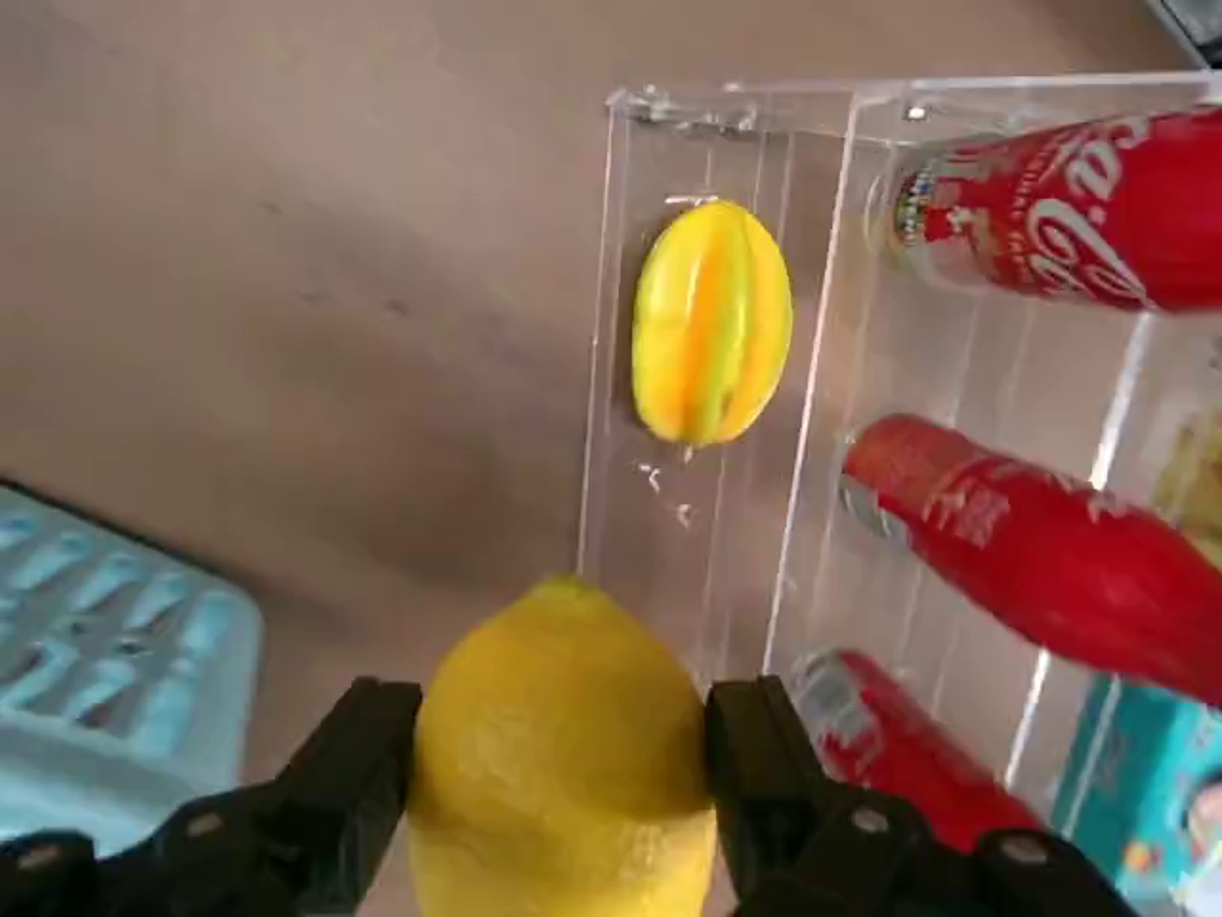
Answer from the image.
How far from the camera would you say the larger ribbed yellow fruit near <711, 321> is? 29.9 centimeters
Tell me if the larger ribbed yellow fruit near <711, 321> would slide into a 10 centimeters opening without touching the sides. Yes
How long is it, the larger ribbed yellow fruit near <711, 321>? 10.2 centimeters
